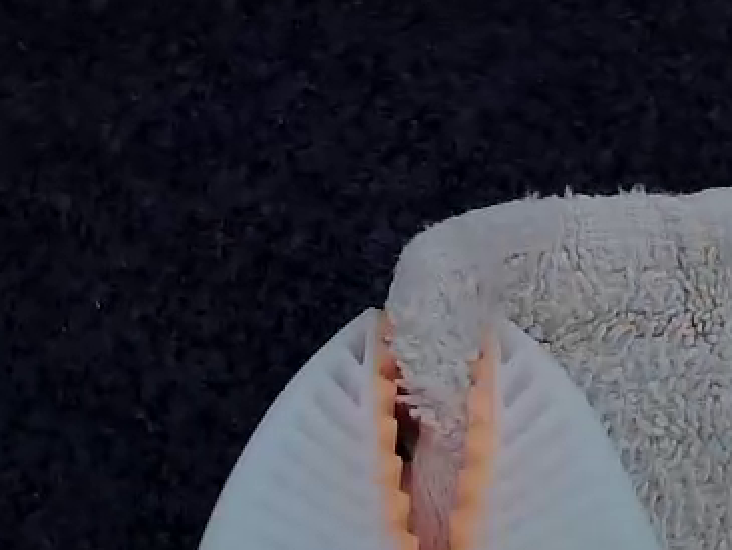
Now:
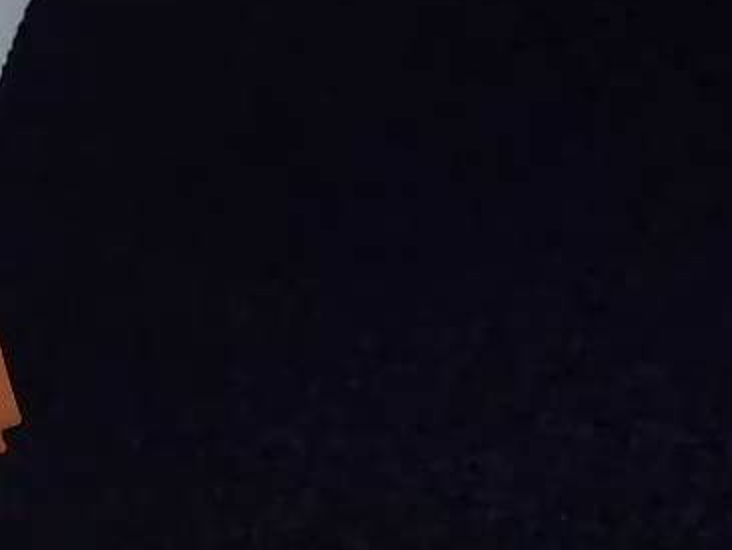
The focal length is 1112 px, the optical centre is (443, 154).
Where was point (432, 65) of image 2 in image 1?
out of view
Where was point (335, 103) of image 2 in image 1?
out of view
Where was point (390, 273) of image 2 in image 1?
out of view
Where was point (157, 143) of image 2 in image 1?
out of view
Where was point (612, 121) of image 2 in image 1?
out of view
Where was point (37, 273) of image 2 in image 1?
out of view
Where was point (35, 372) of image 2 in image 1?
out of view
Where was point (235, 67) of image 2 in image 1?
out of view
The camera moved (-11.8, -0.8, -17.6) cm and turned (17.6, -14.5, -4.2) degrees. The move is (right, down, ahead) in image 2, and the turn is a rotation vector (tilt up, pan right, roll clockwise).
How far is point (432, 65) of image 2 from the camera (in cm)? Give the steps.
Same point in image 1: out of view, so can't triangulate
Estimated depth ≈ 39.7 cm
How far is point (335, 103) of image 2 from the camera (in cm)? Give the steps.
Same point in image 1: out of view, so can't triangulate
Estimated depth ≈ 39.3 cm
